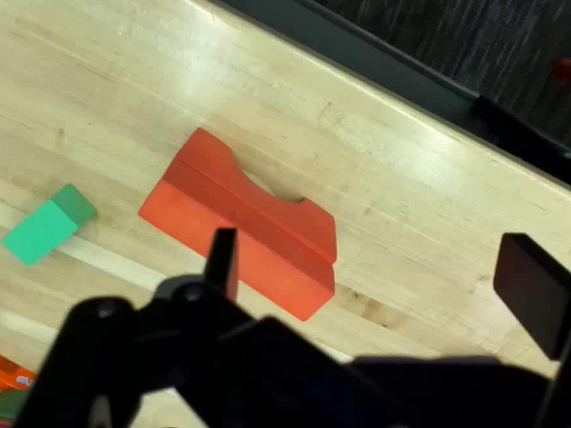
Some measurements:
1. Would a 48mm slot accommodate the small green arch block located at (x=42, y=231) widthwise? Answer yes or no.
yes
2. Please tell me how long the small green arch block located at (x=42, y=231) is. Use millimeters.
83mm
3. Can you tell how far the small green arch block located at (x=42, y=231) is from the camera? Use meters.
0.43m
